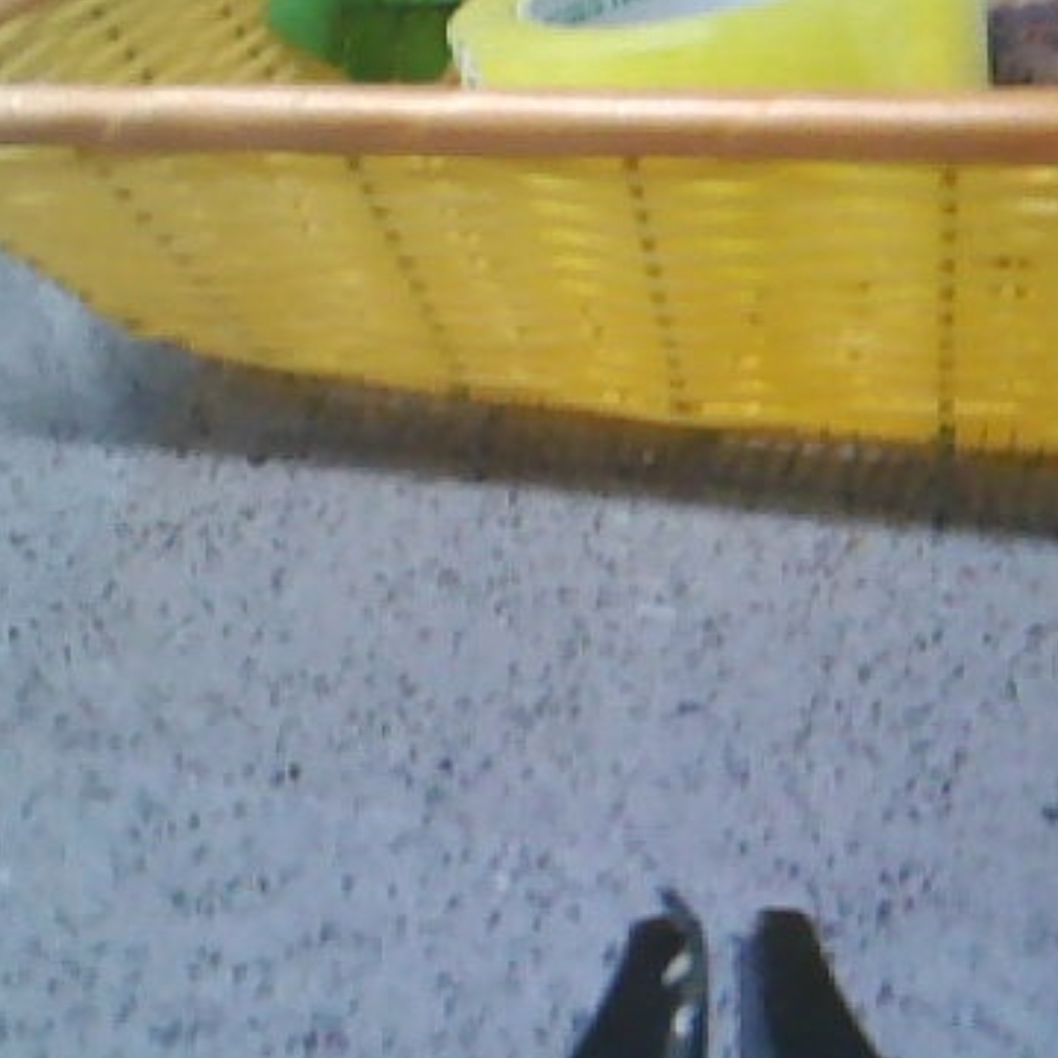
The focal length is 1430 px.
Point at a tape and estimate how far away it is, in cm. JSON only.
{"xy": [800, 22], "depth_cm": 26.8}
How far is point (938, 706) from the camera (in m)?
0.21
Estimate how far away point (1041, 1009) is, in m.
0.17
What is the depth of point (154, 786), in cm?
20.3
